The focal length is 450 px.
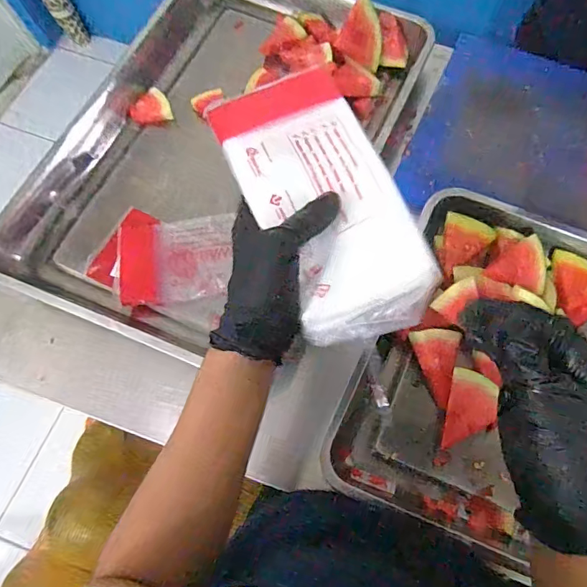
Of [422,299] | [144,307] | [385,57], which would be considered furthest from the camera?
[385,57]

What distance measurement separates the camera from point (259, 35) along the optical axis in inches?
29.72

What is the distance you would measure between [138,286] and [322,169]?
1.146 ft

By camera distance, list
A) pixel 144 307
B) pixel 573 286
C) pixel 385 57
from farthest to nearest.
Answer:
1. pixel 385 57
2. pixel 144 307
3. pixel 573 286

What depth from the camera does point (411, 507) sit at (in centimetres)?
45.3

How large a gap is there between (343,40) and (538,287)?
0.443m

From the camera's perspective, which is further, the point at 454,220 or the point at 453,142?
the point at 453,142

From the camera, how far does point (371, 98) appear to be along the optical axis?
26.43 inches

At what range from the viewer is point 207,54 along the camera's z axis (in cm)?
74.8

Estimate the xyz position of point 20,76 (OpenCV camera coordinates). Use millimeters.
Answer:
(-1035, -833, 2014)

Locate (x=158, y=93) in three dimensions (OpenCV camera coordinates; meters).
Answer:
(-0.189, -0.290, 0.725)

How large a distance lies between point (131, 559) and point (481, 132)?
2.052 feet

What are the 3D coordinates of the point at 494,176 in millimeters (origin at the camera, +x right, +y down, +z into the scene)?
(279, -159, 593)

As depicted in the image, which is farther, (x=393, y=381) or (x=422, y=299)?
(x=393, y=381)

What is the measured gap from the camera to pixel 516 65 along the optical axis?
2.086 ft

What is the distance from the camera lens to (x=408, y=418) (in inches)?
19.92

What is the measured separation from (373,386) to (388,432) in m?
0.057

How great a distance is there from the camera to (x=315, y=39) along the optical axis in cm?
71.5

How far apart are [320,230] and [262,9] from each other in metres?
0.636

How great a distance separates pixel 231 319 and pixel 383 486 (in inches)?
10.97

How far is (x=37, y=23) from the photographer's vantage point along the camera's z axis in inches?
78.02

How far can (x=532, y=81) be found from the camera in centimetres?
61.9

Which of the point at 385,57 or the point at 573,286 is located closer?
the point at 573,286
